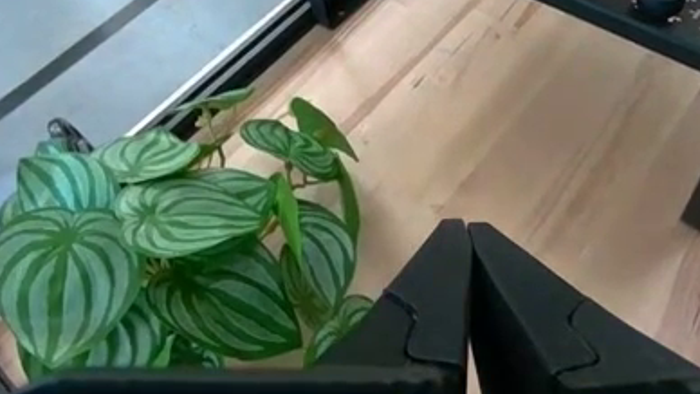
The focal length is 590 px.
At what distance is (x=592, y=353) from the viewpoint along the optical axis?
0.195ft

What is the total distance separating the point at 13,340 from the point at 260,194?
210 millimetres

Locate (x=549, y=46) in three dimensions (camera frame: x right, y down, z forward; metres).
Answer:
(0.149, -0.112, 0.417)

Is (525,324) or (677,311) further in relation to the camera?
(677,311)

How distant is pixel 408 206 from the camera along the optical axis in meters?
0.38

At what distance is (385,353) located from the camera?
0.203 ft

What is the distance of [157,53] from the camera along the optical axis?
1767 millimetres

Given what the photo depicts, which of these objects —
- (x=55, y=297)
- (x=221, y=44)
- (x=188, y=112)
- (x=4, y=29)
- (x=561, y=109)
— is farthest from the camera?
(x=4, y=29)

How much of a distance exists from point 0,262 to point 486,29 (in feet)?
1.14

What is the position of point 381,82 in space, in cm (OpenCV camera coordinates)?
(2.4, -8.6, 43.1)

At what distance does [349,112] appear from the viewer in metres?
0.42

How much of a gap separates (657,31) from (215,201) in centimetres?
20.7

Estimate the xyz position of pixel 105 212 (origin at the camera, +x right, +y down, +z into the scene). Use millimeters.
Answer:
(-97, 6, 245)

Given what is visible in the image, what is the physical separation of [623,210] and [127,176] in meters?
0.28

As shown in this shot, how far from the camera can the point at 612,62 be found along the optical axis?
0.40 m

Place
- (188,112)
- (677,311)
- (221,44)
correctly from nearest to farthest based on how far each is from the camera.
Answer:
(677,311) < (188,112) < (221,44)

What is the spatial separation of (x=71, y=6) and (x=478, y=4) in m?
1.89

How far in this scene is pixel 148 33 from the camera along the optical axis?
1821 mm

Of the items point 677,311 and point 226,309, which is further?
point 677,311

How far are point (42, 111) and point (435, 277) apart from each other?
188.8cm

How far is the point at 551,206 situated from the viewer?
1.171 feet

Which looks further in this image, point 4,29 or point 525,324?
point 4,29

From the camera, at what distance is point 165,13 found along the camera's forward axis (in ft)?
6.10
